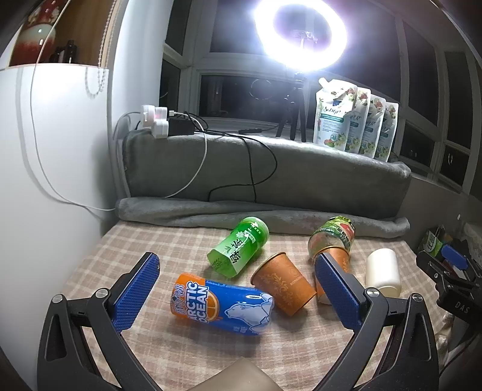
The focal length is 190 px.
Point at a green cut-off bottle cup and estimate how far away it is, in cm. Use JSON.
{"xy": [250, 235], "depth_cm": 31.0}
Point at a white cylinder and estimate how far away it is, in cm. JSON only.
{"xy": [382, 276], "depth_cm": 21.3}
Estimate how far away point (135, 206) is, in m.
0.382
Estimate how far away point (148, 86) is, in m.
0.485
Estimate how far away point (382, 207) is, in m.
0.420
